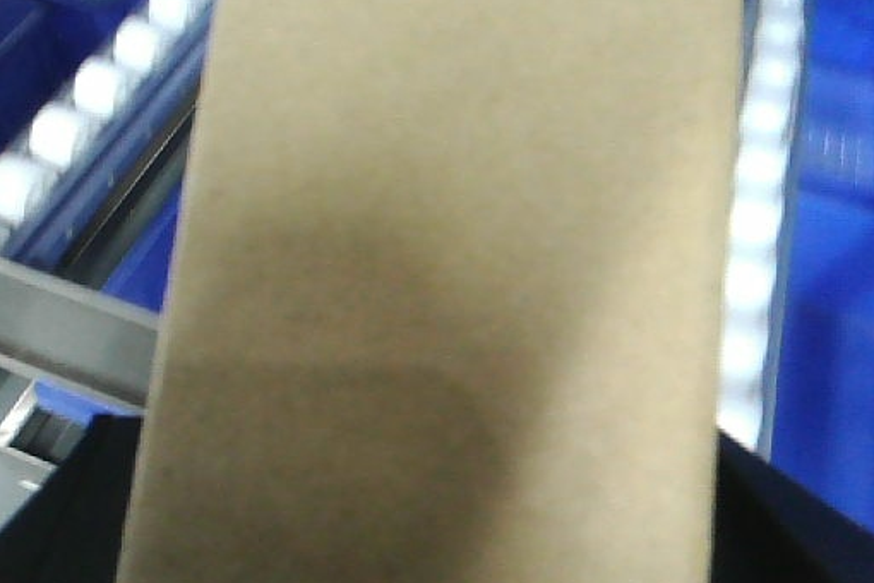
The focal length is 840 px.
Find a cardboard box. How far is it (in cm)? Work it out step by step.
Pixel: (468, 196)
Edge pixels: (177, 248), (723, 282)
Size in the image = √((723 − 177)² + (282 − 248)²) = 547 px
True size ≈ 5.1 cm
Depth = focal length × true size ÷ size in the image = 840 × 5.1 ÷ 547 = 7.8 cm
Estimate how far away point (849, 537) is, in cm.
7.9
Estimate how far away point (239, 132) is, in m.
0.081
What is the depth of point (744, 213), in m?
0.382
